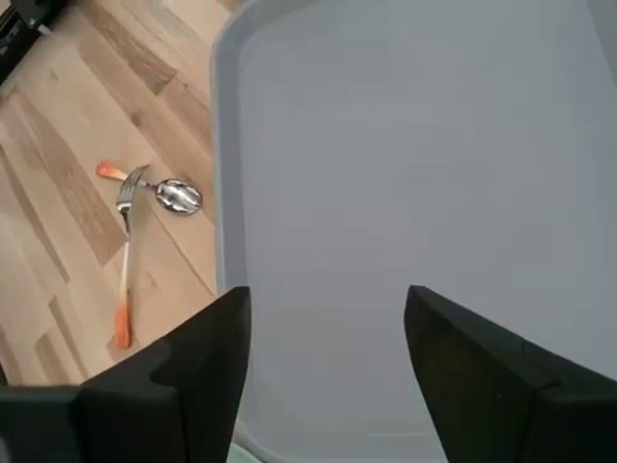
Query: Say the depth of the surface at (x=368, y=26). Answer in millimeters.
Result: 408 mm
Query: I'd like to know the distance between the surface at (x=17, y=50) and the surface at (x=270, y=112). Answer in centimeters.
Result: 48.7 cm
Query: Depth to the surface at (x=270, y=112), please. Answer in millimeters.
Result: 426 mm
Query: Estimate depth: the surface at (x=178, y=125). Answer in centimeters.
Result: 47.4 cm
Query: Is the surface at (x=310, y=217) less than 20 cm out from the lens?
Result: no
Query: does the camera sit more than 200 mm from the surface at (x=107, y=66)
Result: yes
